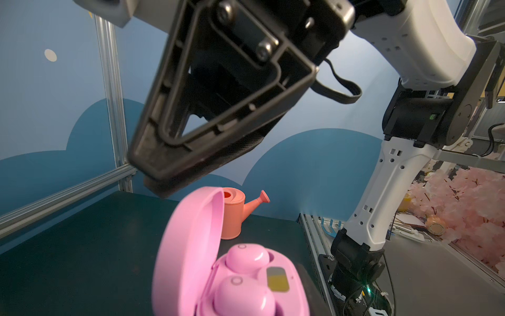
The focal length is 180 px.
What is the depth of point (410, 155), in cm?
28.4
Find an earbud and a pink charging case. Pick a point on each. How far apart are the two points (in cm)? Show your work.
Earbud: pixel (235, 291), depth ≈ 6.9 cm
Pink charging case: pixel (250, 283), depth ≈ 7.2 cm
Gap in the image plane ≈ 0.6 cm
Depth gap = 7.2 - 6.9 = 0.3 cm
Total distance = sqrt(gap in the image plane^2 + depth gap^2) = sqrt(0.6^2 + 0.3^2) = 0.7 cm
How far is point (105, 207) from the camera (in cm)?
55.2
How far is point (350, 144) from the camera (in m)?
0.572
